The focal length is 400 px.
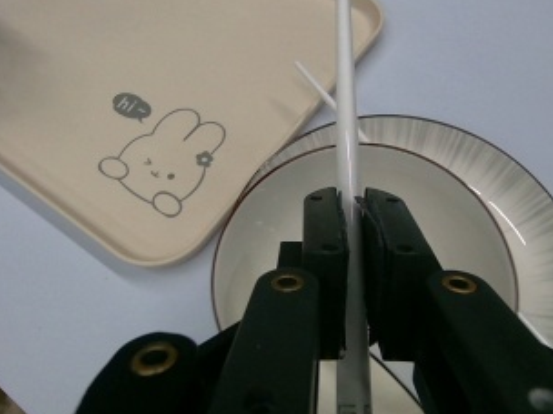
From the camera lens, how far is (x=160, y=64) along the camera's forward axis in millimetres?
304

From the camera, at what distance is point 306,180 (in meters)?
0.179

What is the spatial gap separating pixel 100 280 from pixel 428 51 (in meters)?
0.275

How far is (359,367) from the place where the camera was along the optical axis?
0.084 meters

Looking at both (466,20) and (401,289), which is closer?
(401,289)

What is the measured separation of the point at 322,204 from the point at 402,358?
4.0cm

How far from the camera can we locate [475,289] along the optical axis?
6.6cm

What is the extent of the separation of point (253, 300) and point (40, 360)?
0.678 feet

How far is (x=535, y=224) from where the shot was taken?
202mm

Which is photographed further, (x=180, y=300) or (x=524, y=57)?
(x=524, y=57)

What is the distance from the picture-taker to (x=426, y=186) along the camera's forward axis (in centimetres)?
17.1

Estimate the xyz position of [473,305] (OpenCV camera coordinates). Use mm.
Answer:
(32, 16, 61)

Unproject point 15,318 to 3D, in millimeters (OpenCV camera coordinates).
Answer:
(-144, 62, 233)

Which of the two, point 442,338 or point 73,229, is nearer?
point 442,338

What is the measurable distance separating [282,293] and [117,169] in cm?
22.7

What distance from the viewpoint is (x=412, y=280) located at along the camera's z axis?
2.93 inches

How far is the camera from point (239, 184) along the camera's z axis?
10.00 inches

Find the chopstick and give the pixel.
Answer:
[344,106]
